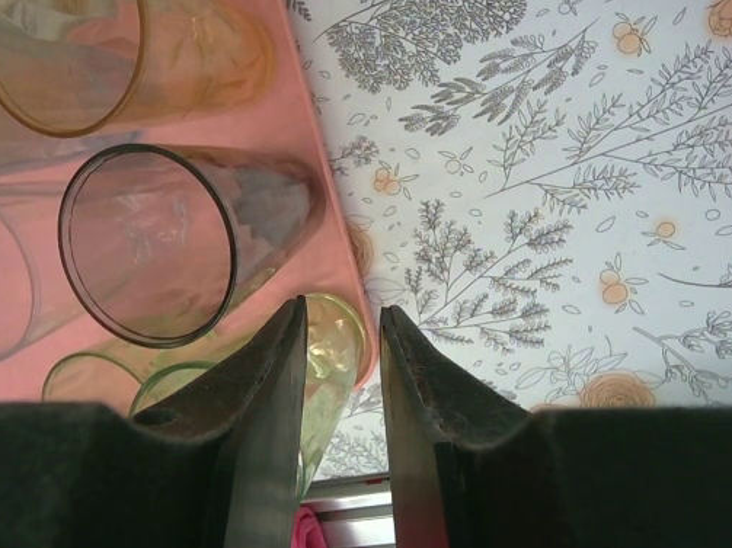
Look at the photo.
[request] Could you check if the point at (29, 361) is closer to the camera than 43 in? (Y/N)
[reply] Y
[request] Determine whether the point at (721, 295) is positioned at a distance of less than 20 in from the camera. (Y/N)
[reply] Y
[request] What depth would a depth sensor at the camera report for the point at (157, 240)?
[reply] approximately 9.9 in
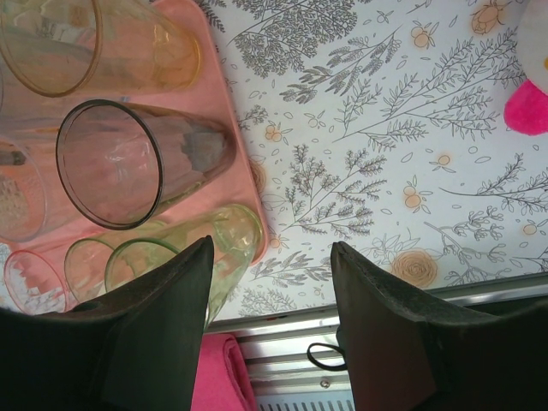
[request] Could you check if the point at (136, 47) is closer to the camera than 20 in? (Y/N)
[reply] Y
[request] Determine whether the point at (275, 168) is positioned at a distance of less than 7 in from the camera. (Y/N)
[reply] N
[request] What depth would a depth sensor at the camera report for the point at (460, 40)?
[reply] approximately 10.1 in
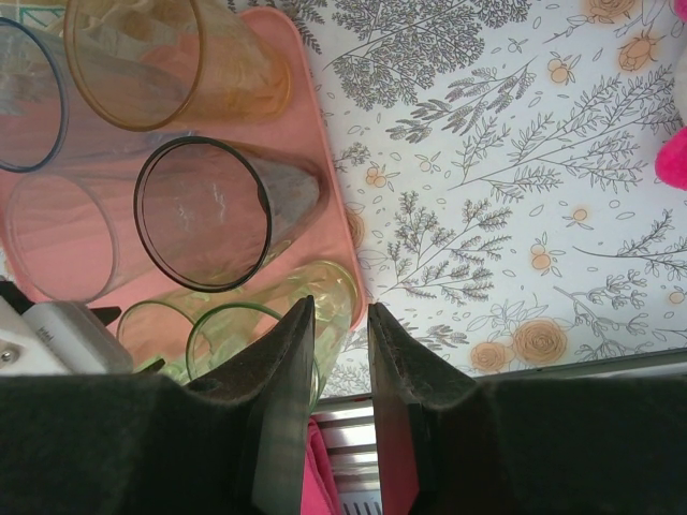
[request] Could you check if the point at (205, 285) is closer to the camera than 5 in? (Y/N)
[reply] N
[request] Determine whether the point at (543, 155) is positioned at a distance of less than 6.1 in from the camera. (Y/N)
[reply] N
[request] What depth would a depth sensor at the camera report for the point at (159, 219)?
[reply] approximately 9.3 in
